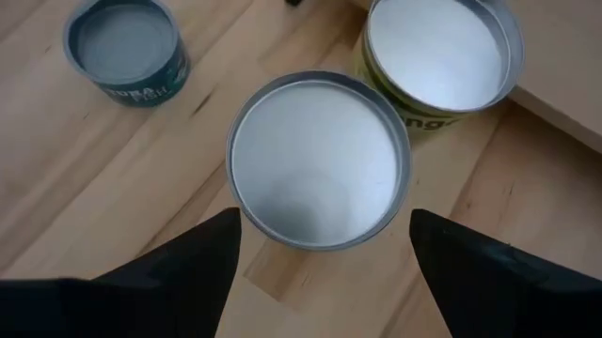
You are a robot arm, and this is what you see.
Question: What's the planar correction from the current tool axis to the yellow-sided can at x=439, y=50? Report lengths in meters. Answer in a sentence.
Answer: Move the gripper 0.062 metres to the right and 0.061 metres up.

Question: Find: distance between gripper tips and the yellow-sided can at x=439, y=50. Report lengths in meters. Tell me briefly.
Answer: Estimated at 0.116 metres.

